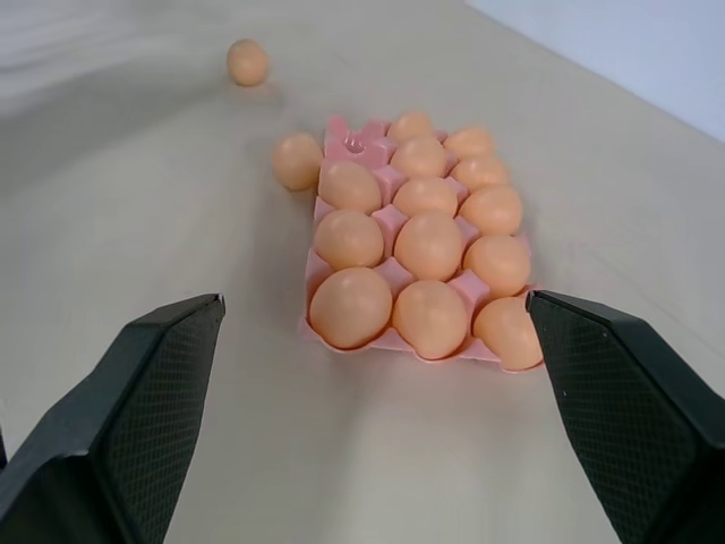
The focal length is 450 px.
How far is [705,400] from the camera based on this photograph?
6.0 cm

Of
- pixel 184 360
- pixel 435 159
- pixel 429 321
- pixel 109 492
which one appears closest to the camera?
pixel 109 492

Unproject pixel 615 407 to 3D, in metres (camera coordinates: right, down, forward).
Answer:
(0.042, 0.022, 0.071)

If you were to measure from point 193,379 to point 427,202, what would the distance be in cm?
23.9

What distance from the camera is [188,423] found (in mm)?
80

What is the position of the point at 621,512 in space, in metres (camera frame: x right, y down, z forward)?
(0.041, 0.038, 0.069)

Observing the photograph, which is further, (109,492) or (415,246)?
(415,246)

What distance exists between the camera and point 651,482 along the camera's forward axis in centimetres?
6.3

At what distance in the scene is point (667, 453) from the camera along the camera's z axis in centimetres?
6.0

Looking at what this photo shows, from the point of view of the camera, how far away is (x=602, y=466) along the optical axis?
73 mm

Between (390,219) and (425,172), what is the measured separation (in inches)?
2.31

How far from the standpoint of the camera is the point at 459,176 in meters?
0.340

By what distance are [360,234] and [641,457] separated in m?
0.210

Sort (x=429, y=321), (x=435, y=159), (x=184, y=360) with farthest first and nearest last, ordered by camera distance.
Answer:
(x=435, y=159)
(x=429, y=321)
(x=184, y=360)

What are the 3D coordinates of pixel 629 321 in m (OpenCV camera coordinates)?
(0.047, 0.009, 0.076)

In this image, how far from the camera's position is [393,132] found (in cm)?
35.8

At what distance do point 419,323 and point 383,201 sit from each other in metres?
0.109

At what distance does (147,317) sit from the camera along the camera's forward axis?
0.079 m

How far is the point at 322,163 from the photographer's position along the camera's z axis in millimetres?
325

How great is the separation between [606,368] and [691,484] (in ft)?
0.065

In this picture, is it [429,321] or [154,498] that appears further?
[429,321]

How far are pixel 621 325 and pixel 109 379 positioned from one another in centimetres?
8.1

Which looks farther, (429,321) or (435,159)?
(435,159)
